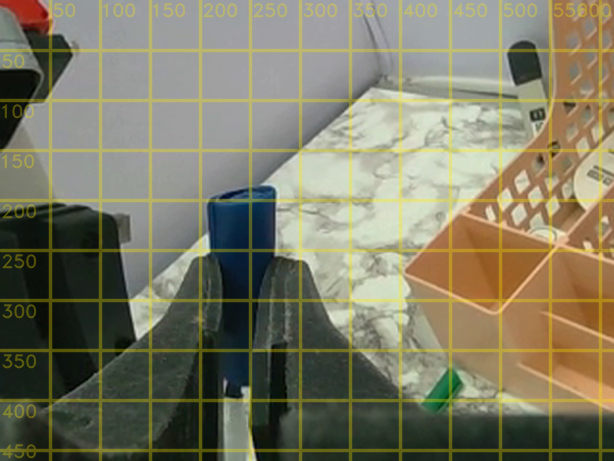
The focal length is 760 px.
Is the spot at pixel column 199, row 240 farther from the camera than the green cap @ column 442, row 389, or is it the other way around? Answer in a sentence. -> The spot at pixel column 199, row 240 is more distant.
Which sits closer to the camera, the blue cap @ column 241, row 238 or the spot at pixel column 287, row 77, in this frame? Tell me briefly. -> Looks like the blue cap @ column 241, row 238.
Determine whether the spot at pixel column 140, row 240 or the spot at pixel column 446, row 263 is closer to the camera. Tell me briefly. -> The spot at pixel column 446, row 263, it seems.
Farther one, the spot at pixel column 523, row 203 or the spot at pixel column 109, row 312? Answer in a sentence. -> The spot at pixel column 523, row 203 is deeper.
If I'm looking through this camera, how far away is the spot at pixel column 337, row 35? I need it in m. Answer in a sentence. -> That's 0.902 meters.
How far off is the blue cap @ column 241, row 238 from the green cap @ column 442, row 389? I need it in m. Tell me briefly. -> About 0.409 meters apart.
